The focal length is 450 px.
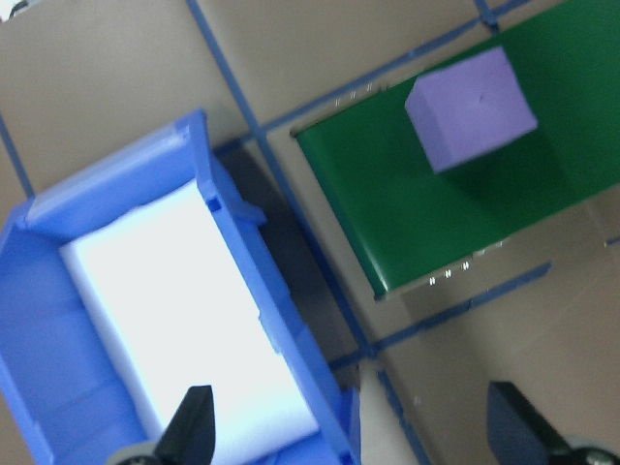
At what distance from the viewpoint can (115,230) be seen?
40.9 cm

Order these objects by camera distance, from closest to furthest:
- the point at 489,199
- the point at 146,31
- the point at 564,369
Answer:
the point at 489,199 < the point at 564,369 < the point at 146,31

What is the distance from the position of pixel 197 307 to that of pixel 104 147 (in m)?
0.193

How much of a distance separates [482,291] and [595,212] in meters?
0.120

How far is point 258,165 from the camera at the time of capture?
43.3 cm

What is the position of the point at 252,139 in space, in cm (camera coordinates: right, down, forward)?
(-6.0, -9.0, 43.5)

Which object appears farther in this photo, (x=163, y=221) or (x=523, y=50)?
(x=163, y=221)

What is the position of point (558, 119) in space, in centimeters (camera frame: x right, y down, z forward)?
(18.3, -8.5, 33.4)

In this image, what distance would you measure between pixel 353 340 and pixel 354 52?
0.273 m

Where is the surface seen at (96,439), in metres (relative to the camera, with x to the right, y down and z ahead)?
(-0.169, 0.161, 0.348)

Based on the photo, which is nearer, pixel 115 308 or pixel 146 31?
pixel 115 308

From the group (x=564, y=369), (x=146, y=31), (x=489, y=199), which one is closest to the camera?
(x=489, y=199)

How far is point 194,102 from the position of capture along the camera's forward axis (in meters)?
0.443

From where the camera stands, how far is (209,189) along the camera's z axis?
0.957ft

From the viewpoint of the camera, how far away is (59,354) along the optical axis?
1.175 feet

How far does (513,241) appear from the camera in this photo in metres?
0.404

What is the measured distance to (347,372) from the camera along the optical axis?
419 millimetres

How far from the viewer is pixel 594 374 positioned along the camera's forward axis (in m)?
0.395

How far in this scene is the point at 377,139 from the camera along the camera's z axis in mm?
351

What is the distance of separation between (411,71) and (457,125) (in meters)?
0.135

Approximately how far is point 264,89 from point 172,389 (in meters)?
0.293

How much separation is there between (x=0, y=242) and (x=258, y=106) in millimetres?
251

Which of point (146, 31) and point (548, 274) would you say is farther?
point (146, 31)
